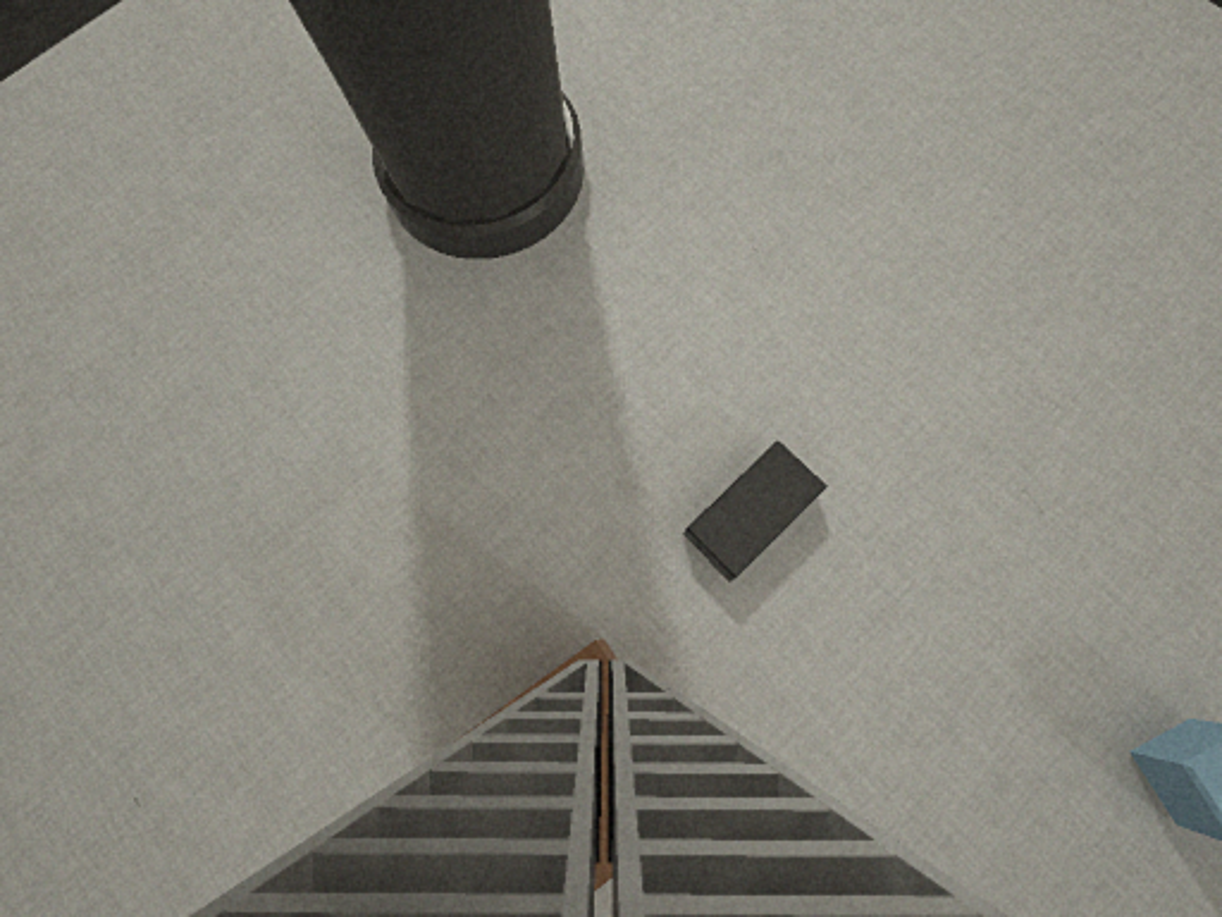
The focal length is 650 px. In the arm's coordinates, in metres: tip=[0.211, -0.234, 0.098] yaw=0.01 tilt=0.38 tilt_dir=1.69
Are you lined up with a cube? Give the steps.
Cube: pixel (1187, 774)
Going straight down, the gripper lands at: (618, 675)
Gap right in the picture ≈ 0.175 m
Gap up in the picture ≈ -0.029 m
Picture right, in the arm's axes = (cos(yaw), sin(yaw)) = (cos(0.01), sin(0.01)) = (1.000, 0.010)
Picture up, in the arm's axes = (-sin(yaw), cos(yaw)) = (-0.010, 1.000)
Move = gap right × picture right + gap up × picture up = 0.175 × (1.000, 0.010) + (-0.029) × (-0.010, 1.000) = (0.175, -0.027) m
Goal = tip + move = (0.211, -0.234) + (0.175, -0.027) = (0.386, -0.261) m
Distance to move = √(0.175² + (-0.027)²) = 0.177 m
Lined up (within 0.02 m)? 0.177 ≥ 0.02, so no
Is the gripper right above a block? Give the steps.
Block: pixel (755, 509)
Going straight down, the gripper lands at: (618, 675)
Gap right in the picture ≈ 0.048 m
Gap up in the picture ≈ 0.056 m
Picture right, in the arm's axes = (cos(yaw), sin(yaw)) = (cos(0.01), sin(0.01)) = (1.000, 0.010)
Picture up, in the arm's axes = (-sin(yaw), cos(yaw)) = (-0.010, 1.000)
Move = gap right × picture right + gap up × picture up = 0.048 × (1.000, 0.010) + 0.056 × (-0.010, 1.000) = (0.047, 0.056) m
Goal = tip + move = (0.211, -0.234) + (0.047, 0.056) = (0.258, -0.178) m
Distance to move = √(0.047² + 0.056²) = 0.073 m
Lined up (within 0.02 m)? 0.073 ≥ 0.02, so no
